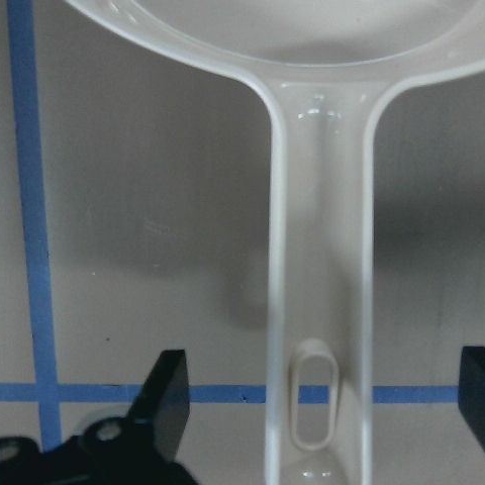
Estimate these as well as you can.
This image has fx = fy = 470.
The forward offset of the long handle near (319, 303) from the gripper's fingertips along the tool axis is 35 millimetres.
